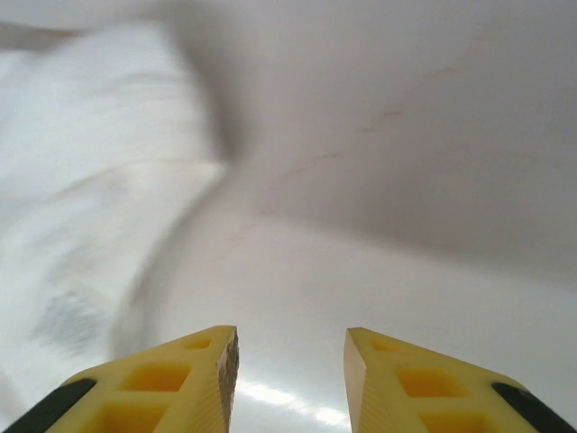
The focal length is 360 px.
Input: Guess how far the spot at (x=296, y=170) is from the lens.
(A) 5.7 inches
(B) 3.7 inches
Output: A
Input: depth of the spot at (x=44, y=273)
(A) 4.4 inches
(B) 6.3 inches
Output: B
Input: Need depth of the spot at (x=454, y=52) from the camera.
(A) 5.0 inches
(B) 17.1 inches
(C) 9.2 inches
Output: A
